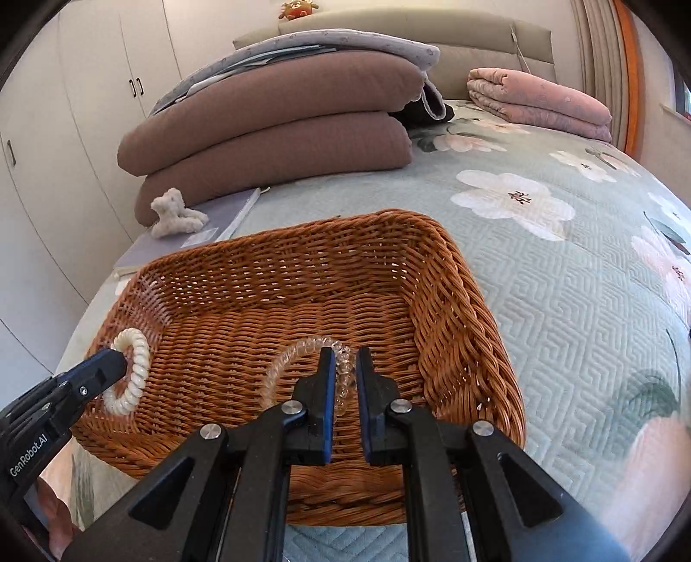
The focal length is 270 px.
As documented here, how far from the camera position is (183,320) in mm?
227

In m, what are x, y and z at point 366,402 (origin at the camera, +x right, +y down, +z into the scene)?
(0.007, 0.039, 0.084)

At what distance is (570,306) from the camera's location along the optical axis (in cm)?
16.9

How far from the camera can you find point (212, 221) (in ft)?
1.200

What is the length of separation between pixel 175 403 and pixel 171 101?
1.986 ft

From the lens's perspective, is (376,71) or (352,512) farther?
(376,71)

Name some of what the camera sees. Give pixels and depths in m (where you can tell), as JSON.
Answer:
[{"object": "clear spiral coil", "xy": [291, 356]}, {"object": "bed", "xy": [561, 311], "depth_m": 0.168}]

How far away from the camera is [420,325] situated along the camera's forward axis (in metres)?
0.167

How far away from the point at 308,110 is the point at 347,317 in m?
0.362

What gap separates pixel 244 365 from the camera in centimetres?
18.0

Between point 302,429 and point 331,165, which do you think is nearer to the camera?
point 302,429

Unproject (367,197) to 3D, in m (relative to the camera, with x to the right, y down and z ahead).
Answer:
(0.032, -0.125, 0.353)

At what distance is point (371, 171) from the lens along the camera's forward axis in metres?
0.423

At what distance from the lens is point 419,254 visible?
0.179 metres

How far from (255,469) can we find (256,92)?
1.573 feet

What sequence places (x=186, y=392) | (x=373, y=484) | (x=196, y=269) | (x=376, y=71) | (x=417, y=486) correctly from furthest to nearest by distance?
1. (x=376, y=71)
2. (x=196, y=269)
3. (x=186, y=392)
4. (x=373, y=484)
5. (x=417, y=486)

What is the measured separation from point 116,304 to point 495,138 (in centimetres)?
81.1

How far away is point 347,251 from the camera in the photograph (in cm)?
20.1
